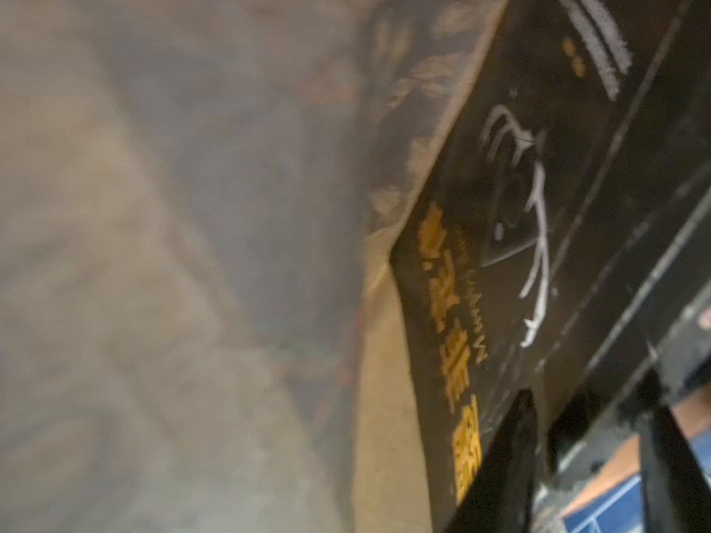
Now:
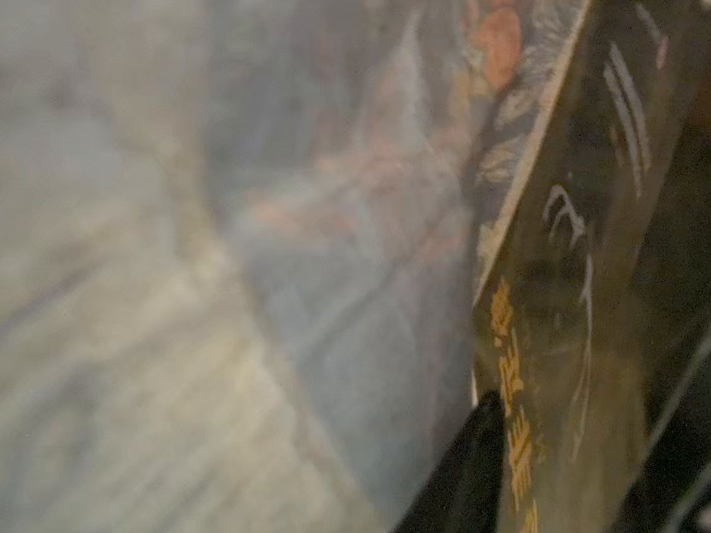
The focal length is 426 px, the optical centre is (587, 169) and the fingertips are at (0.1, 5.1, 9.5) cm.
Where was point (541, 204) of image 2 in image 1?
[479, 127]
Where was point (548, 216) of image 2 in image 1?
[487, 137]
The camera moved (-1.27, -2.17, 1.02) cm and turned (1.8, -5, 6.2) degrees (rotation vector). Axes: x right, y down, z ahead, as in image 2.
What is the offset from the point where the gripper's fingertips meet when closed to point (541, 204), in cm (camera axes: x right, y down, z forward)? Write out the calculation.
Same point in image 1: (479, 127)
Lens distortion: small, but non-square pixels can throw off triangulation
Depth ≈ 13.9 cm
Right of the camera = (x − centre x) × depth ÷ focal length = (541 − 587) × 13.9 ÷ 426 = -1.5 cm
Down from the camera = (y − centre y) × depth ÷ focal length = (204 − 169) × 13.9 ÷ 426 = 1.1 cm
Offset = (right, down, depth) − fingertips = (-1.5, 1.1, 13.9) − (0.1, 5.1, 9.5) = (-1.6, -4.0, 4.4) cm
Between the fingers? no
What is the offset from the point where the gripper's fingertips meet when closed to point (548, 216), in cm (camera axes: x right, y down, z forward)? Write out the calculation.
Same point in image 1: (487, 137)
Lens distortion: small, but non-square pixels can throw off triangulation
Depth ≈ 13.0 cm
Right of the camera = (x − centre x) × depth ÷ focal length = (548 − 587) × 13.0 ÷ 426 = -1.2 cm
Down from the camera = (y − centre y) × depth ÷ focal length = (216 − 169) × 13.0 ÷ 426 = 1.4 cm
Offset = (right, down, depth) − fingertips = (-1.2, 1.4, 13.0) − (0.1, 5.1, 9.5) = (-1.3, -3.7, 3.5) cm
Between the fingers? no
